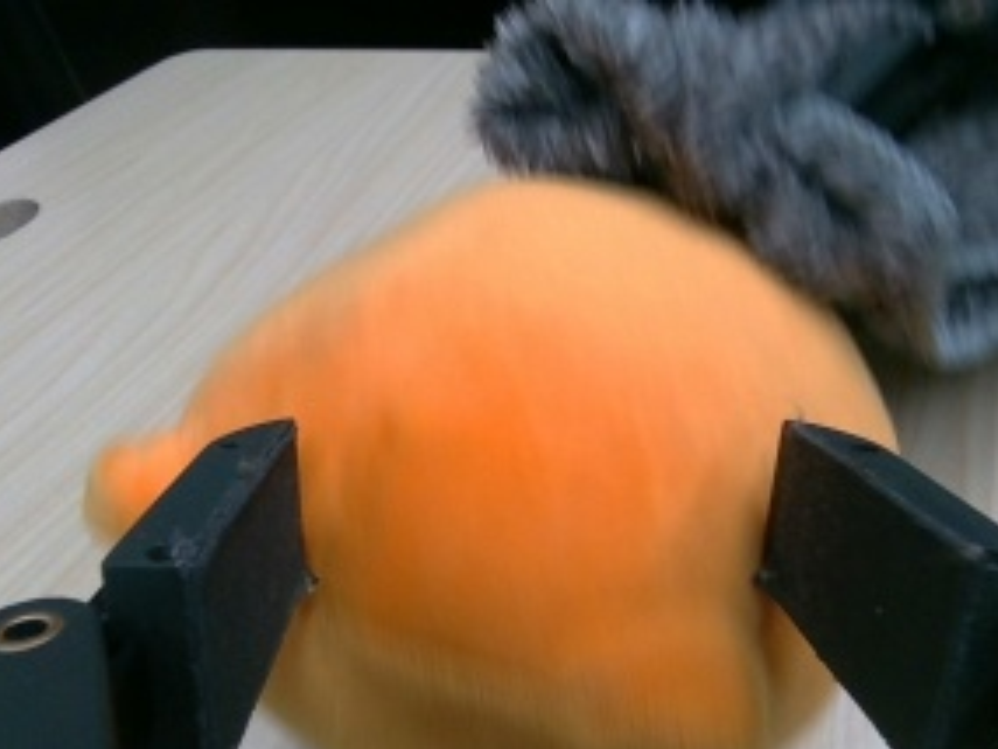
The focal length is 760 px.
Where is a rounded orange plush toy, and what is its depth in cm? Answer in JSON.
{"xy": [544, 369], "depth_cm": 11.2}
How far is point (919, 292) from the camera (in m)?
0.133
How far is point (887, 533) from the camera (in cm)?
7.6
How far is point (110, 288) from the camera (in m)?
0.332
